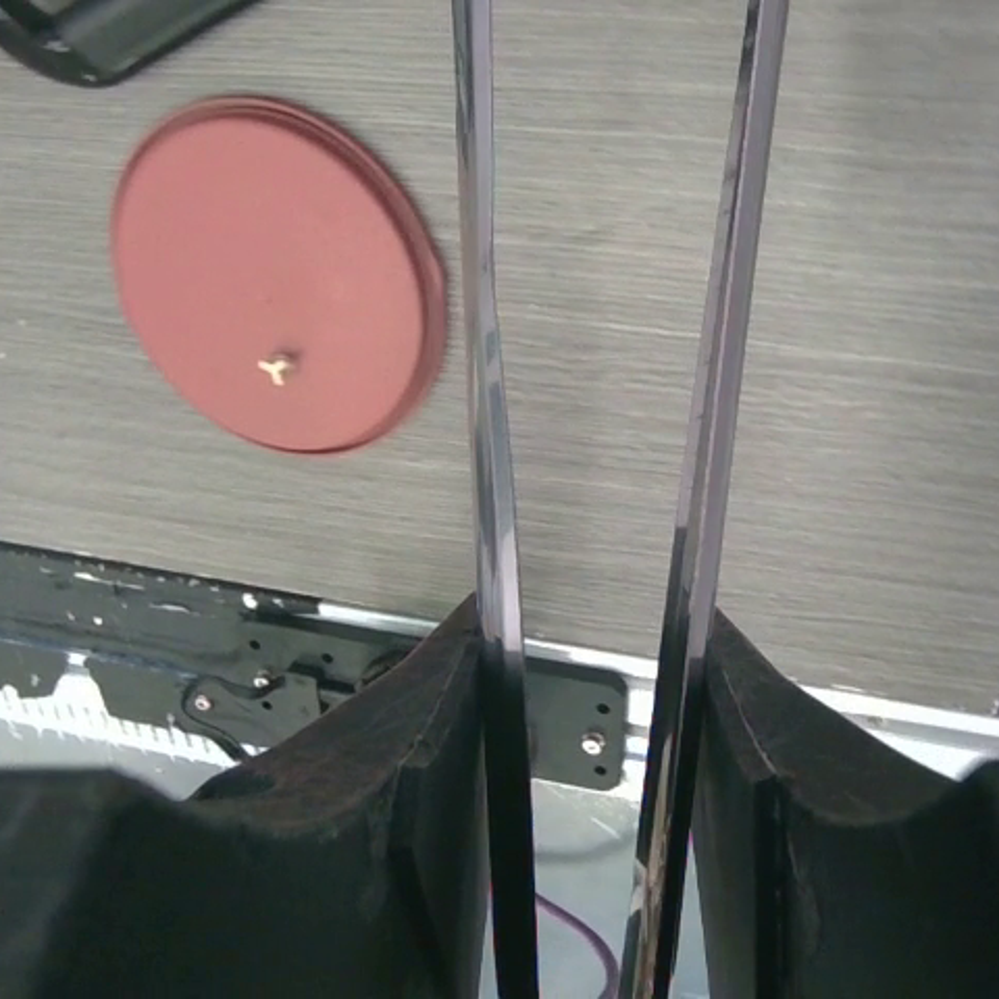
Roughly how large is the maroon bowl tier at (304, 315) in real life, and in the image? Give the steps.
True size ~ 14.0 cm
Opposite edges: (172, 116), (383, 433)
Size in pixels = sqrt((383 - 172)**2 + (433 - 116)**2) = 381 px
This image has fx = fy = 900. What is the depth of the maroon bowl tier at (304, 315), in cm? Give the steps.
Depth = focal length * true size / size in pixels = 900 * 14.0 / 381 = 33.1 cm
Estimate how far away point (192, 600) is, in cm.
46.1
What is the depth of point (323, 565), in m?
0.431
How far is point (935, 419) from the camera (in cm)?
33.4
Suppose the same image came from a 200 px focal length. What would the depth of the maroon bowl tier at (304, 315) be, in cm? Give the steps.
Depth = focal length * true size / size in pixels = 200 * 14.0 / 381 = 7.3 cm
